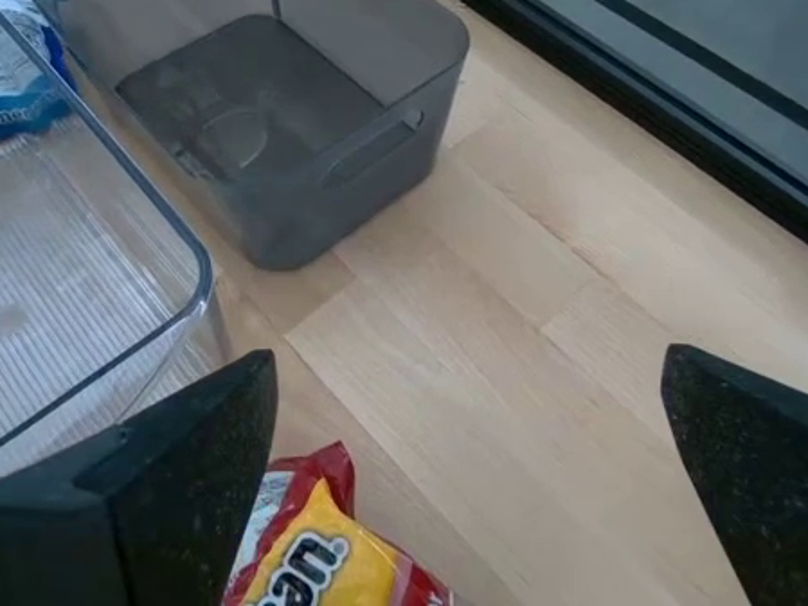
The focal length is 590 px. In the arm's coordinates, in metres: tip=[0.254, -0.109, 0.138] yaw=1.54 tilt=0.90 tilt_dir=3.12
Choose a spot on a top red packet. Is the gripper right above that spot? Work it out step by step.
Top red packet: pixel (312, 561)
Where the gripper would land: (442, 515)
Offset right in the picture ≈ -0.043 m
Offset up in the picture ≈ -0.022 m
Picture right, in the arm's axes = (cos(yaw), sin(yaw)) = (cos(1.54), sin(1.54)) = (0.031, 1.000)
Picture up, in the arm's axes = (-sin(yaw), cos(yaw)) = (-1.000, 0.031)
Move = offset right * picture right + offset up * picture up = -0.043 * (0.031, 1.000) + (-0.022) * (-1.000, 0.031) = (0.021, -0.044) m
New position = tip + move = (0.254, -0.109) + (0.021, -0.044) = (0.275, -0.153) m
Distance to move = sqrt(0.021^2 + (-0.044)^2) = 0.049 m
Lined up (within 0.02 m)? 0.049 >= 0.02, so no
